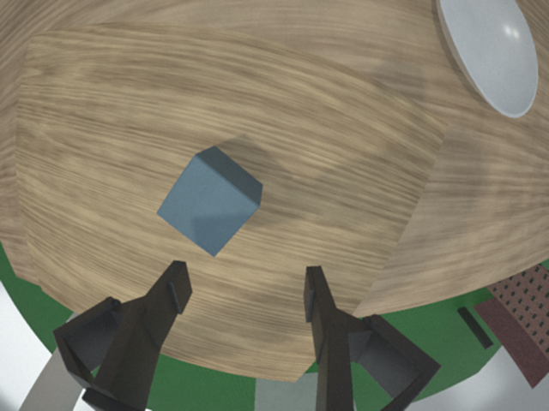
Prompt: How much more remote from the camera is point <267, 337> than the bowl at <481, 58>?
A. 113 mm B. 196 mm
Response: A

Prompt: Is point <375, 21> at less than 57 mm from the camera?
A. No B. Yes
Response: A

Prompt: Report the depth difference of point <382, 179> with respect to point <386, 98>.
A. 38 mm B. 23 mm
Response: B

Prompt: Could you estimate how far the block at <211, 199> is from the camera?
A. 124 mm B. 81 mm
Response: A

